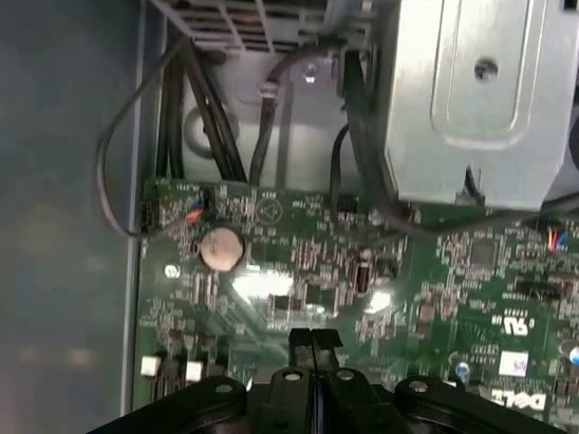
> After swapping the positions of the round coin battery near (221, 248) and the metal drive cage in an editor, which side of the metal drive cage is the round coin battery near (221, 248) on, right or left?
right
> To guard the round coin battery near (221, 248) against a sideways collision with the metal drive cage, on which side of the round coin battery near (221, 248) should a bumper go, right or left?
right
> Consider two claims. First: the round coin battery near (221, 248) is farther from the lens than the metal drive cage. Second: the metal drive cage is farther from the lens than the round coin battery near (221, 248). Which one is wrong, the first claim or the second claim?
the second claim
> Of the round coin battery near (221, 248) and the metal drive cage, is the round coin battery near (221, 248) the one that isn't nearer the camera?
yes
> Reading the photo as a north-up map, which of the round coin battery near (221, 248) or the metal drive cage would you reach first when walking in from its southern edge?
the round coin battery
